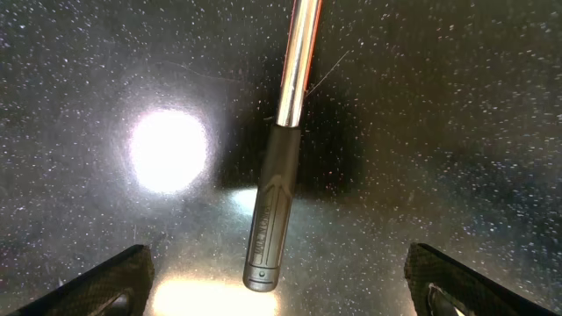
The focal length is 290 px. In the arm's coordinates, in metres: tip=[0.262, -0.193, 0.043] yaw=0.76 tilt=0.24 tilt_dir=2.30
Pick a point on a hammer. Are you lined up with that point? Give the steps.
Hammer: at (281, 149)
Where the gripper would land: (280, 217)
Offset right in the image ≈ -0.001 m
Offset up in the image ≈ 0.030 m
Image right, in the arm's axes = (cos(yaw), sin(yaw)) = (cos(0.76), sin(0.76)) = (0.725, 0.689)
Image up, in the arm's axes = (-sin(yaw), cos(yaw)) = (-0.689, 0.725)
Move = offset right × image right + offset up × image up = -0.001 × (0.725, 0.689) + 0.030 × (-0.689, 0.725) = (-0.021, 0.021) m
Target = tip + move = (0.262, -0.193) + (-0.021, 0.021) = (0.241, -0.172) m
Length of the move = √((-0.021)² + 0.021²) = 0.030 m
Lined up (within 0.02 m)? 0.030 ≥ 0.02, so no
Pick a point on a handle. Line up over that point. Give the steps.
Handle: at (269, 228)
Where the gripper would land: (280, 217)
Offset right in the image ≈ -0.006 m
Offset up in the image ≈ -0.006 m
Image right, in the arm's axes = (cos(yaw), sin(yaw)) = (cos(0.76), sin(0.76)) = (0.725, 0.689)
Image up, in the arm's axes = (-sin(yaw), cos(yaw)) = (-0.689, 0.725)
Move = offset right × image right + offset up × image up = -0.006 × (0.725, 0.689) + (-0.006) × (-0.689, 0.725) = (0.000, -0.008) m
Target = tip + move = (0.262, -0.193) + (0.000, -0.008) = (0.262, -0.201) m
Length of the move = √(0.000² + (-0.008)²) = 0.008 m
Lined up before the move (within 0.02 m)? 0.008 < 0.02, so yes
